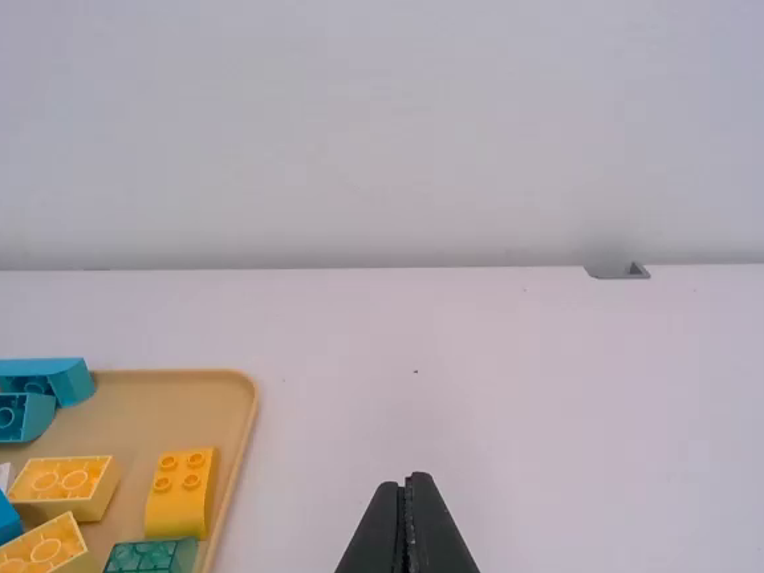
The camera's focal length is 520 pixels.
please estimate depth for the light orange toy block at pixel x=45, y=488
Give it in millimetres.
289 mm

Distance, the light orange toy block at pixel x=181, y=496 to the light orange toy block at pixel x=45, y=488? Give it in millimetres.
77 mm

